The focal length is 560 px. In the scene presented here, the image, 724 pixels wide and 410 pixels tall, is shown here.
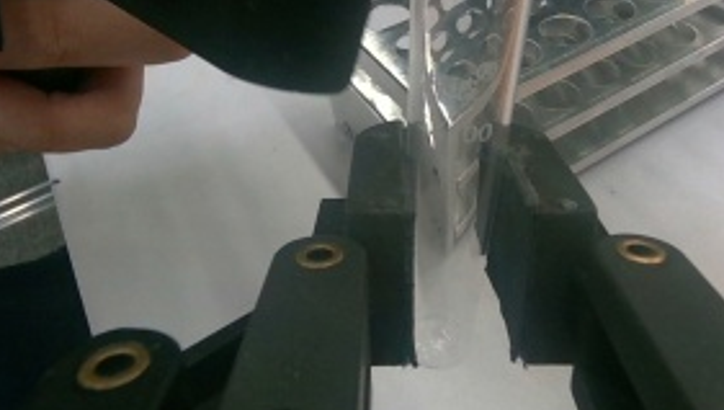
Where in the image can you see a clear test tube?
[454, 109]

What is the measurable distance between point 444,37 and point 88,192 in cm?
25.5

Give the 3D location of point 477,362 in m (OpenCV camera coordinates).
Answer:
(0.041, 0.056, 0.199)

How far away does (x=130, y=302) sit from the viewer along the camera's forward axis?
0.779ft

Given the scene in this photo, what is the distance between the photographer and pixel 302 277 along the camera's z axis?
69 millimetres

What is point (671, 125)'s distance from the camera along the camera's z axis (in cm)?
25.6

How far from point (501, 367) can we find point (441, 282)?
112 millimetres

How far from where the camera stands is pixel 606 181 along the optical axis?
24.0cm

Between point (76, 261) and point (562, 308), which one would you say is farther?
point (76, 261)

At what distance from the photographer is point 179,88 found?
1.067 feet

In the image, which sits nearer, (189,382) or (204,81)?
(189,382)

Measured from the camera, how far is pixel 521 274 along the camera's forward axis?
0.260ft

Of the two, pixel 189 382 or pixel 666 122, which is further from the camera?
pixel 666 122

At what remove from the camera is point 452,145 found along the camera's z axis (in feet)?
0.266

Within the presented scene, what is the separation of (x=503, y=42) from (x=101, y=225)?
0.240m

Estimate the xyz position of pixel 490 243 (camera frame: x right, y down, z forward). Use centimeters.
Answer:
(2.2, 0.6, 9.3)

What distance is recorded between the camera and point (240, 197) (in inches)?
10.47

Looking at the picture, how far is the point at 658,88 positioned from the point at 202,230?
0.215 m
